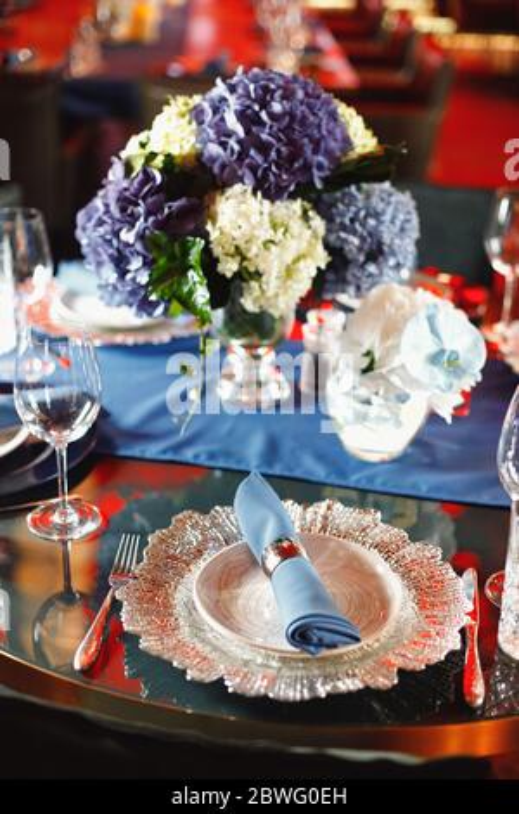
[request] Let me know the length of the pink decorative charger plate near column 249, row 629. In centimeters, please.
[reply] 32.8 centimeters
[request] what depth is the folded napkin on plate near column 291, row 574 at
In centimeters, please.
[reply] 144.2 centimeters
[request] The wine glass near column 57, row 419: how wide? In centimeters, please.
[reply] 7.8 centimeters
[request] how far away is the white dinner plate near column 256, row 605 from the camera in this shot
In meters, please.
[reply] 1.466 meters
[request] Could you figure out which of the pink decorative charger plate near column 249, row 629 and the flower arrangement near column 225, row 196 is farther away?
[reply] the flower arrangement
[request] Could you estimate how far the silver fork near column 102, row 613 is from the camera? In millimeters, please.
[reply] 1484 millimeters
